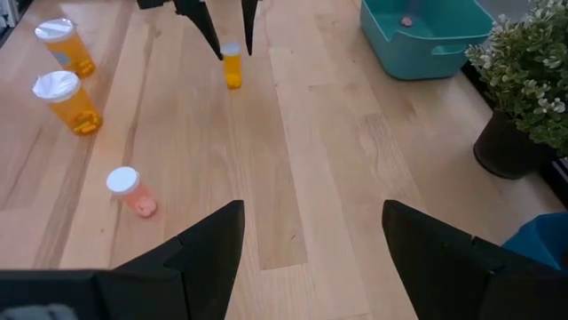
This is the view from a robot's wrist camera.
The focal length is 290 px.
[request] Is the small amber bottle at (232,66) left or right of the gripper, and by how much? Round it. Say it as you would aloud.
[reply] Left by eight centimetres
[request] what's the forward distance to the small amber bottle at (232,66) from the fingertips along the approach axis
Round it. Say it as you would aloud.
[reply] Thirty-one centimetres
